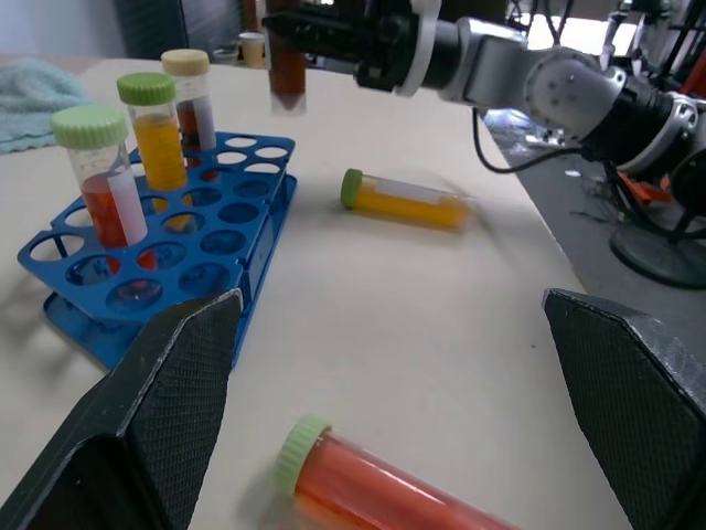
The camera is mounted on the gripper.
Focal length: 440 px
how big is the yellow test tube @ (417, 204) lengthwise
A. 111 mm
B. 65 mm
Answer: A.
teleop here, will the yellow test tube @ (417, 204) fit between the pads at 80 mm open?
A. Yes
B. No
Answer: A.
